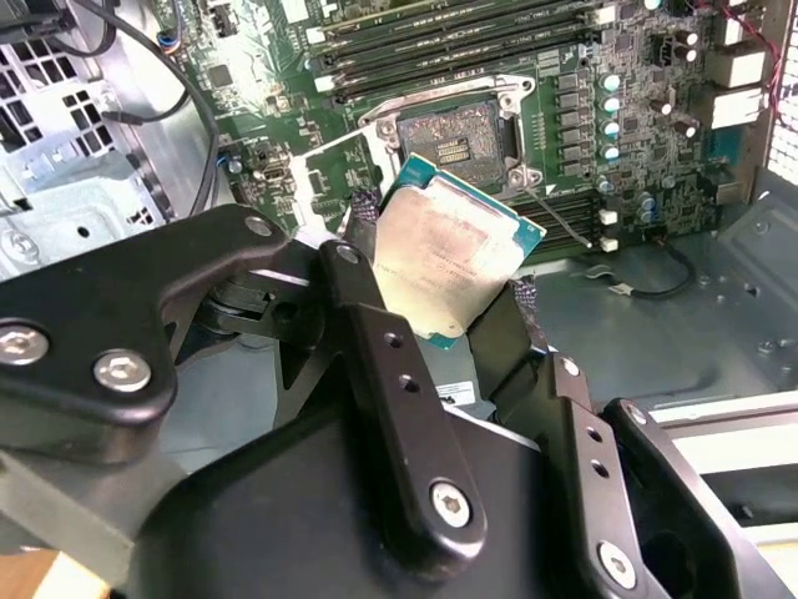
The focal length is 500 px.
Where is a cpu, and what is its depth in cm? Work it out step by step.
Location: (455, 256)
Edge pixels: (377, 219), (498, 291)
Size in the image = √((498 - 377)² + (291 - 219)²) = 141 px
True size ≈ 4.2 cm
Depth = focal length · true size / size in the image = 500 · 4.2 / 141 = 14.9 cm
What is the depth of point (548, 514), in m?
0.078
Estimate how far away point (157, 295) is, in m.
0.074
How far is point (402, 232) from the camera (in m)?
0.139
